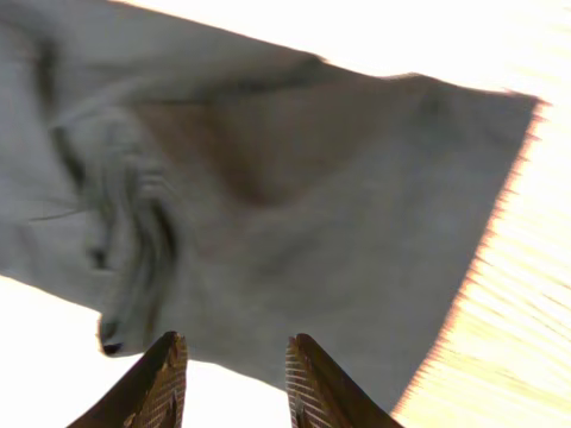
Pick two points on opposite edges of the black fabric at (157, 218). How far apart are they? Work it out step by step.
True size ~ 18.8 cm
Edge pixels: (127, 349), (202, 25)
Apparent size = sqrt((202 - 127)**2 + (349 - 25)**2) = 333 px
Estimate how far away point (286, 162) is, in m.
0.198
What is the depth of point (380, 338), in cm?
22.3
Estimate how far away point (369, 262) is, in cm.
20.9
